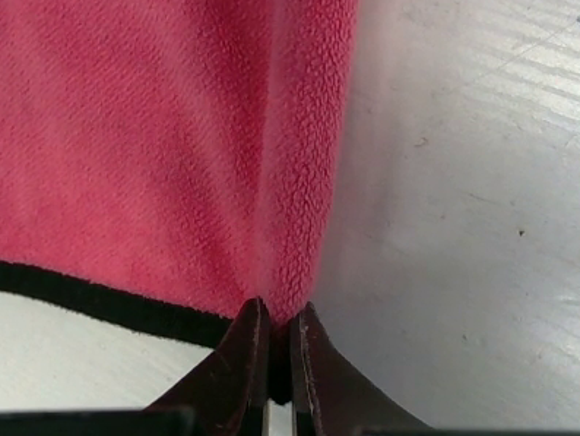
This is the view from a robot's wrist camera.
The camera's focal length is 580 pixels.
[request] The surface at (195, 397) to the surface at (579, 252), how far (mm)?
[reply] 97
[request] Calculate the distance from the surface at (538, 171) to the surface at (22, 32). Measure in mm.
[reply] 155
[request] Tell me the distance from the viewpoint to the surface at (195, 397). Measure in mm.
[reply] 85
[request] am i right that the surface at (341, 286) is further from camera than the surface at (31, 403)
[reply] nope
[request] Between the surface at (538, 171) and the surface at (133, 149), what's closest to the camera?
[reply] surface at (538, 171)
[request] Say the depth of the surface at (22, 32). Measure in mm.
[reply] 179
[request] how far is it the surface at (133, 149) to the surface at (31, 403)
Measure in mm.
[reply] 102
